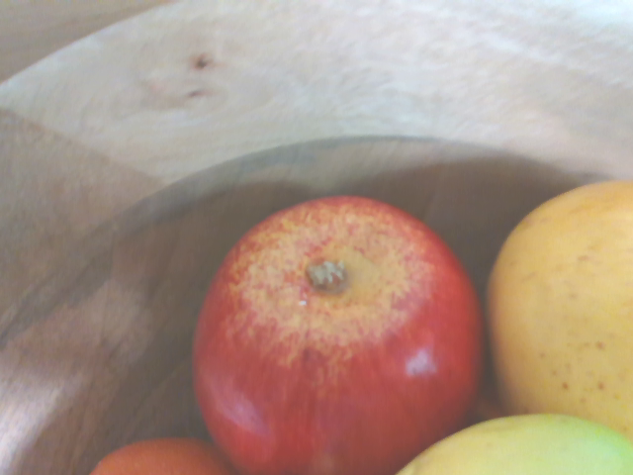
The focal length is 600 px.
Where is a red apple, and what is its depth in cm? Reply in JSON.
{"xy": [339, 341], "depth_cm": 13.6}
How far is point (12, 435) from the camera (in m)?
0.177
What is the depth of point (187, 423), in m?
0.202
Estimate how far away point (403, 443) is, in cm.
13.5
